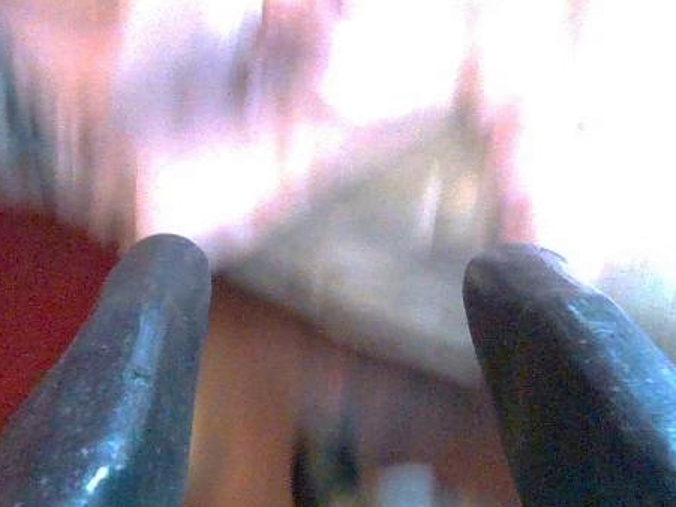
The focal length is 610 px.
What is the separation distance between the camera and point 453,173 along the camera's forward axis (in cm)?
28.9

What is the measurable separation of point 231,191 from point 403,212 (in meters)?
0.087

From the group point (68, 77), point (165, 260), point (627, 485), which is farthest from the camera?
point (68, 77)

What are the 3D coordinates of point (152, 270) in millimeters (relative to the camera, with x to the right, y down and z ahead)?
(-26, 2, 81)

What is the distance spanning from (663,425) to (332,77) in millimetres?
219

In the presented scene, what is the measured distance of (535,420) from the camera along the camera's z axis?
7.9 centimetres

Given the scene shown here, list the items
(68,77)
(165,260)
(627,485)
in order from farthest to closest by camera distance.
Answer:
(68,77) > (165,260) > (627,485)

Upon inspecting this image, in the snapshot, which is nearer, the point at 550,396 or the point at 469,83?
the point at 550,396

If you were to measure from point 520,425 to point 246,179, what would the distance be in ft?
0.704

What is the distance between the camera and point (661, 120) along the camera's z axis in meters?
0.261

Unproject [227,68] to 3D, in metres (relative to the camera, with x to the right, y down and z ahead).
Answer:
(-0.047, -0.078, 0.249)

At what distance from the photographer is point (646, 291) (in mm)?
303

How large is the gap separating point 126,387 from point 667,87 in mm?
267

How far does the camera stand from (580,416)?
6.8cm

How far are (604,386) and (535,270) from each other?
25 millimetres

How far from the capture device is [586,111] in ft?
0.860

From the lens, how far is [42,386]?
62 millimetres

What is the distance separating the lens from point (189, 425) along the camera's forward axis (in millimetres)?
82

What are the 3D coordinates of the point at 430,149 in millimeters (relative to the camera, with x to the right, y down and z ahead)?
(42, -48, 282)

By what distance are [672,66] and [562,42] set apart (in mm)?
46

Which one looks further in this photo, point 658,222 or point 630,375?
point 658,222

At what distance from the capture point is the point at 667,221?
0.282 meters

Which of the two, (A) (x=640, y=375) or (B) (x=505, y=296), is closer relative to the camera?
(A) (x=640, y=375)
